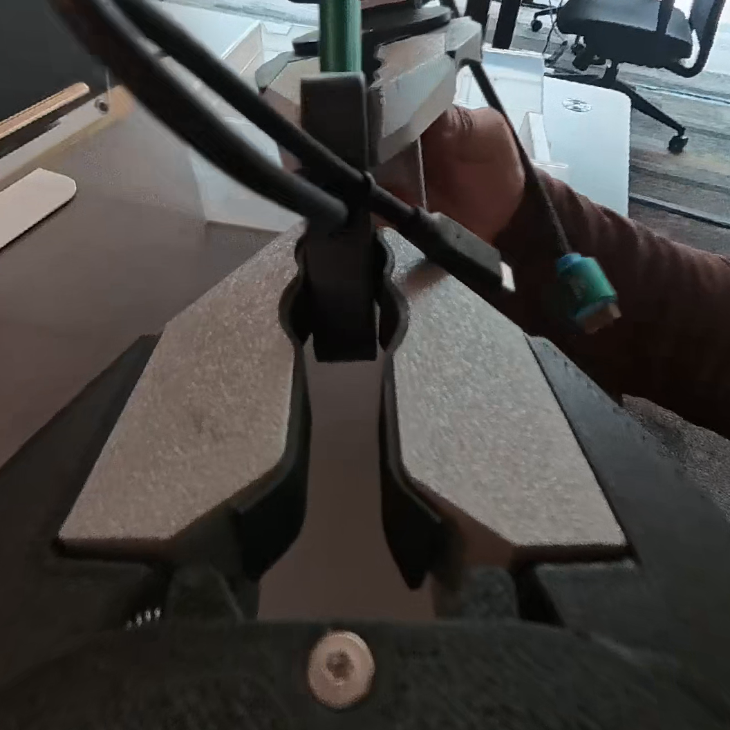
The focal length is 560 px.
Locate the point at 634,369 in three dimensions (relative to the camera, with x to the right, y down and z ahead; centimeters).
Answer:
(16.8, -0.4, 35.9)

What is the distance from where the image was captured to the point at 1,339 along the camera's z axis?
1.166 feet

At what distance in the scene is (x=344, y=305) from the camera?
0.378 ft

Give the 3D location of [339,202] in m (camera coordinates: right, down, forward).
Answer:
(-0.005, -0.033, 0.103)

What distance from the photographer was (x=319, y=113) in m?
0.105

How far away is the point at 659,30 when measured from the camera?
1.741 metres

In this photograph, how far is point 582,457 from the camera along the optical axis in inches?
3.06

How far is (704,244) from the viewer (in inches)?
70.14

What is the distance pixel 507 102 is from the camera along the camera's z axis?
56.3 centimetres

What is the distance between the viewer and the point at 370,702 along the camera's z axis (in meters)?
0.053

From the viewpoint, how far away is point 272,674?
0.178 ft

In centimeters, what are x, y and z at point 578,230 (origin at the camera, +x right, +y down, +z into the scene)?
(12.3, -8.2, 31.6)

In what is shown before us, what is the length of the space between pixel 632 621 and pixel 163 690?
0.151 ft
